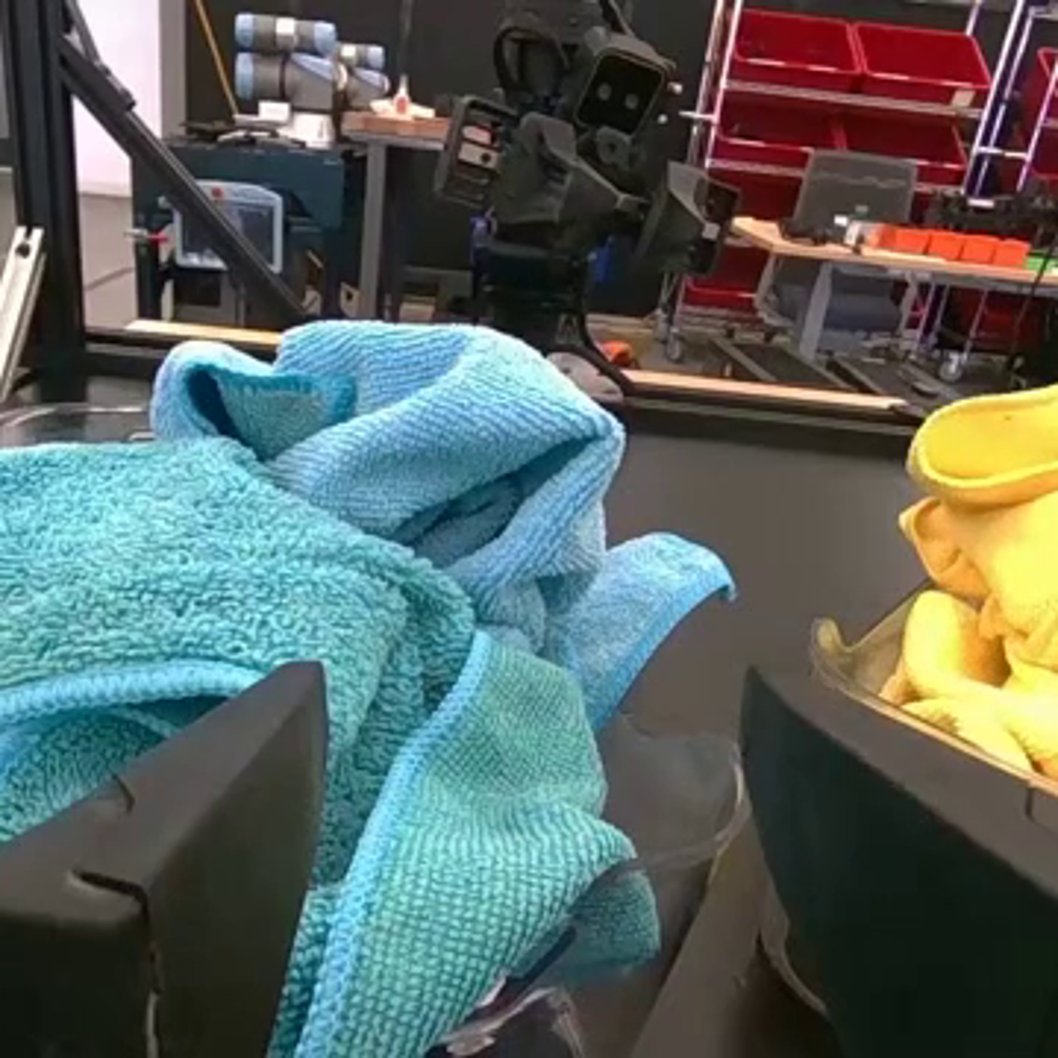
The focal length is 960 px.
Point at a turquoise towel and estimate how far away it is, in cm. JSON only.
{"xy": [418, 424], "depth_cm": 21.9}
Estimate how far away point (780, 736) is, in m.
0.095
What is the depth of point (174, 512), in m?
0.198
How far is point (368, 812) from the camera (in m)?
0.176
